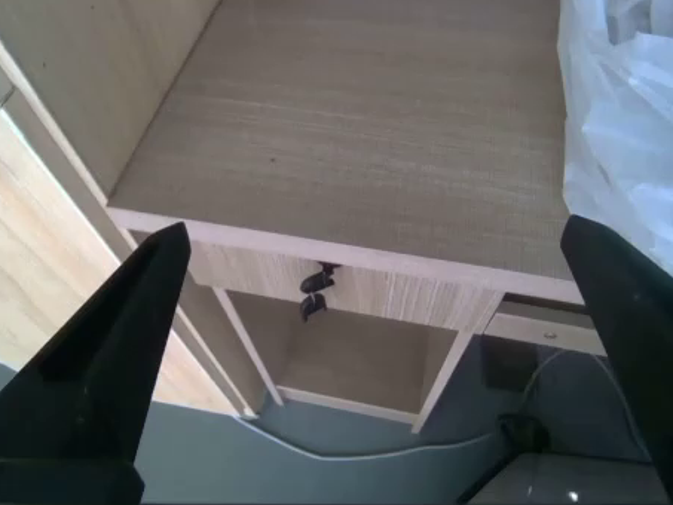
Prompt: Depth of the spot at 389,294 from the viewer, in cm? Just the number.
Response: 43

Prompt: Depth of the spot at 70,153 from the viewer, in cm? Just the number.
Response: 33

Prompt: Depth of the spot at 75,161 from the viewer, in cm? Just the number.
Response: 34

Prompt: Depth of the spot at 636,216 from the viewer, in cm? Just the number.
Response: 30

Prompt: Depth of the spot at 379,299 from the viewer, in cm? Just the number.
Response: 45

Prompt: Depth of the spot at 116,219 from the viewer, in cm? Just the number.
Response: 39

